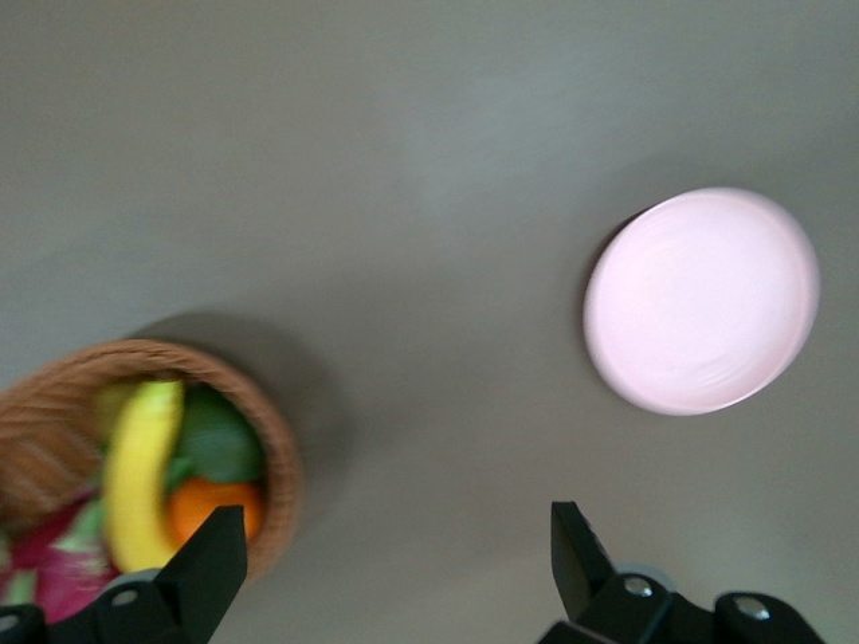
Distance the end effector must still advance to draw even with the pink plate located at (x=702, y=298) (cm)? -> 30.5
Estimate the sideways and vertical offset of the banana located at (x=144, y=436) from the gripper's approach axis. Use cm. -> left: 21.1, down: 5.5
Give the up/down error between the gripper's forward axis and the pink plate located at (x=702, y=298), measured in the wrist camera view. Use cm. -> up: 4.8
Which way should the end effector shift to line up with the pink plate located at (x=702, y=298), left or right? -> right
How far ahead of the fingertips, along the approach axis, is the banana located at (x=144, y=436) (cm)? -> 23.4
